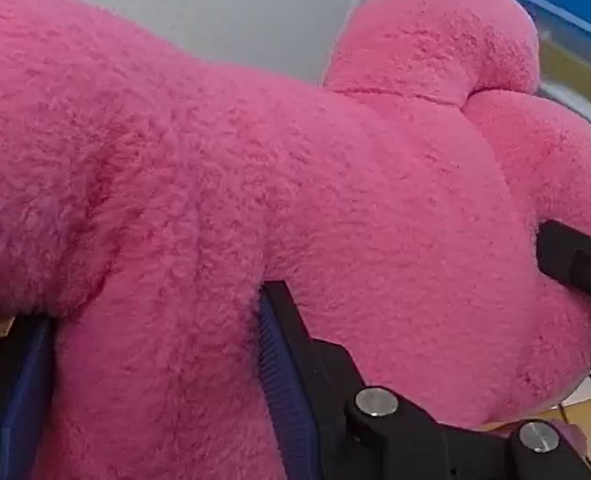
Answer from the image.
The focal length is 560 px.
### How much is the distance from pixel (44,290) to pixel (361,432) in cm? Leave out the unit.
5.8

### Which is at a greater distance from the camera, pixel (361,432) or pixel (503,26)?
pixel (503,26)

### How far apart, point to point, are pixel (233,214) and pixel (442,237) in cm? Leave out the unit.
6.3

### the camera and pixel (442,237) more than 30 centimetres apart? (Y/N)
N

